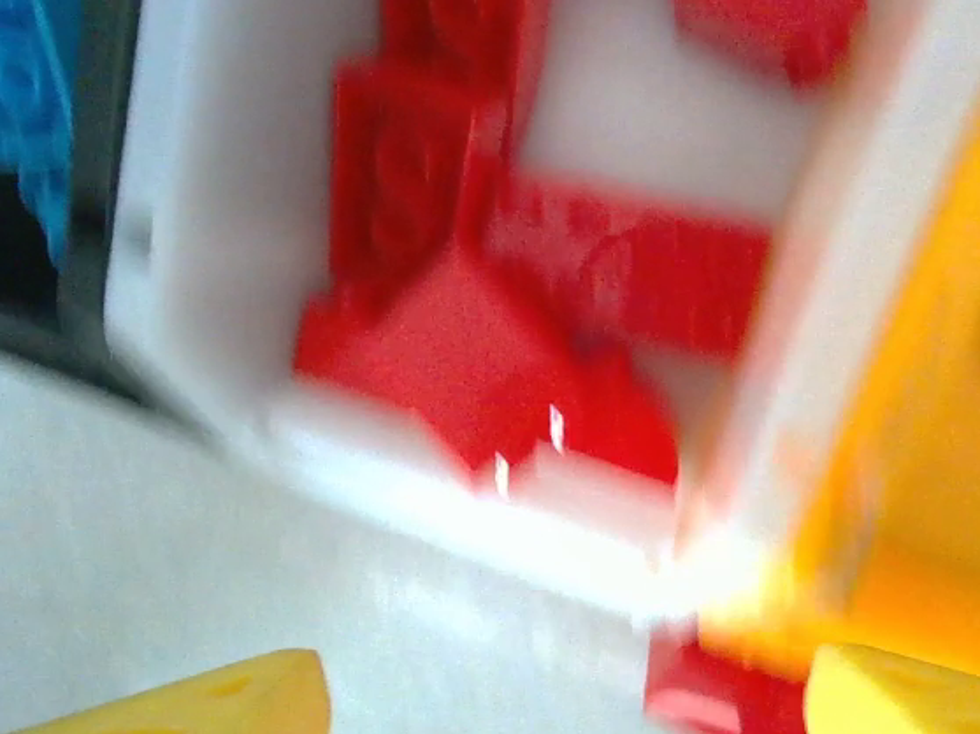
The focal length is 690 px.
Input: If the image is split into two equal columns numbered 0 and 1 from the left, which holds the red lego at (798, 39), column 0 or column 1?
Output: Column 1
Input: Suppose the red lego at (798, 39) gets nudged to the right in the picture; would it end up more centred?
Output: No
